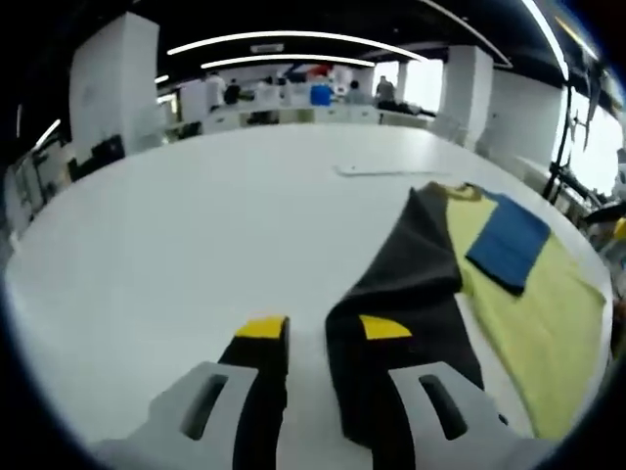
### Please tell me the depth of the strip near (378, 172) as seen from the camera.
36.2 centimeters

### Depth reading at the dark sleeve near (406, 284)?
14.3 centimeters

### camera to the spot at (428, 334) distance pls
11.8 centimeters

### what depth is the spot at (457, 111) at
298.3 centimeters

### Is the distance from the camera to the spot at (275, 343) greater than the distance to the spot at (454, 111)? Reply YES or NO.
NO

